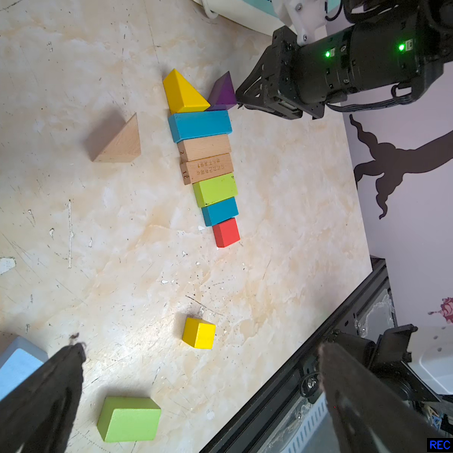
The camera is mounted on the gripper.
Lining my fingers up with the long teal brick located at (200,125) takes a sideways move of 0.5 centimeters right.
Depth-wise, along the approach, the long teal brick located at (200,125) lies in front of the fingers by 26.7 centimeters.
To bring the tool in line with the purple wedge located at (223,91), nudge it right.
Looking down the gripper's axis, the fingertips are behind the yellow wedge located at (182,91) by 25.3 centimeters.
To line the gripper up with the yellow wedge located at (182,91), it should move 1.6 centimeters left and 7.7 centimeters up.
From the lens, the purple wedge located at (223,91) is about 32.6 centimeters away.
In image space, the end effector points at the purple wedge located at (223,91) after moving up.
